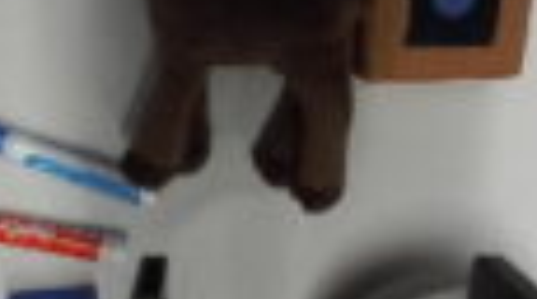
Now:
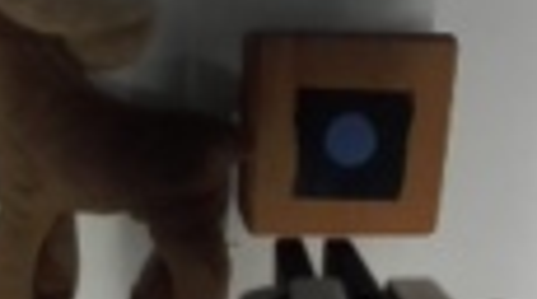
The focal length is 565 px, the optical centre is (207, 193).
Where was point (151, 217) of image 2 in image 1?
[291, 65]
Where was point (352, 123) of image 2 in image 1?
out of view
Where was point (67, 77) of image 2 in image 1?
out of view
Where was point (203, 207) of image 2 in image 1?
[335, 54]
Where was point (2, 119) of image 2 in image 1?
out of view
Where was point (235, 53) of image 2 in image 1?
out of view
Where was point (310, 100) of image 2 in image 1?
out of view
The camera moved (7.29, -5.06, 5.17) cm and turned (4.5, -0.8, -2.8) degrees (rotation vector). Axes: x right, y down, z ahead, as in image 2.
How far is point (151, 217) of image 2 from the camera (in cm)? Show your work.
In image 1: (291, 65)
Lens distortion: small
Corrected for the turn = (291, 65) rotated by (-4.5, 0.8, 2.8) degrees = (303, 115)
Shift in x = 303 - 151 = 152 px
Pixels from centre = 303 - 207 = 96 px
Depth = (focal length * move right - pixels from centre * move ahead) / shift = (565 * 7.29 - 96 * 5.17) / 152 = (4118.85 - 496.32) / 152 = 3622.53 / 152 = 23.8 cm
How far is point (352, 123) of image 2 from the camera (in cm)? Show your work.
In image 1: out of view, so can't triangulate
Estimated depth ~ 24.1 cm
